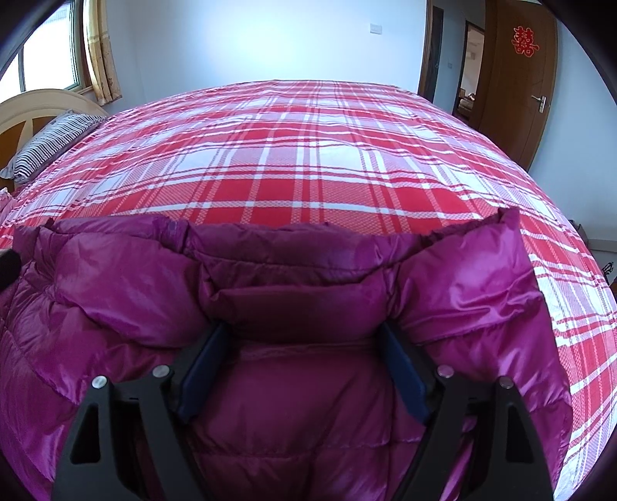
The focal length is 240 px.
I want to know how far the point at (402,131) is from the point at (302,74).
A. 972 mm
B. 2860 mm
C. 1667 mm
C.
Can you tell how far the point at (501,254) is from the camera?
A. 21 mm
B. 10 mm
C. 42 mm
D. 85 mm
D.
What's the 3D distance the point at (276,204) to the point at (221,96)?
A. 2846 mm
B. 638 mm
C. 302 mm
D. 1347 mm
B.
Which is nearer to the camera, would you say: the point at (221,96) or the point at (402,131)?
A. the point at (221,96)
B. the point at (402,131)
B.
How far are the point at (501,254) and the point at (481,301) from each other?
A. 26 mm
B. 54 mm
A.
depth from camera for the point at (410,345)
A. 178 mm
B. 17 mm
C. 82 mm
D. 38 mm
C.
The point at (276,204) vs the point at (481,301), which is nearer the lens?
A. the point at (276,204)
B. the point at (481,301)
B.
